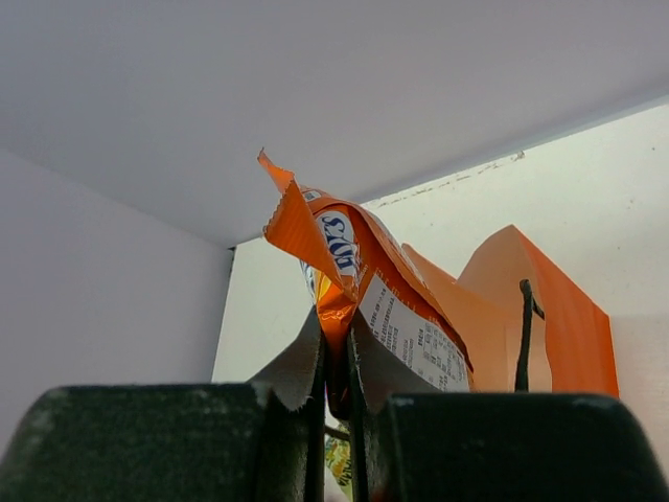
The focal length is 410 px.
<question>How far off is point (249, 339) from whoever took this picture (millimetres)? Leave out the unit.</question>
<answer>827</answer>
<question>So how far away from us is point (335, 76) in this picture (millimetres)? Leave out the unit.</question>
<answer>514</answer>
<question>depth from camera for point (641, 85)
Answer in millimetres. Leave out the unit.</question>
<answer>488</answer>
<question>Which one is more in the foreground, point (295, 138) or point (69, 30)?</question>
<answer>point (69, 30)</answer>
<question>Which is nearer to us in this shot, point (371, 20) or point (285, 138)?</question>
<answer>point (371, 20)</answer>
<question>Tell me the distance between point (335, 76) and point (641, 85). Answer in millimetres. Leave out the unit.</question>
<answer>370</answer>
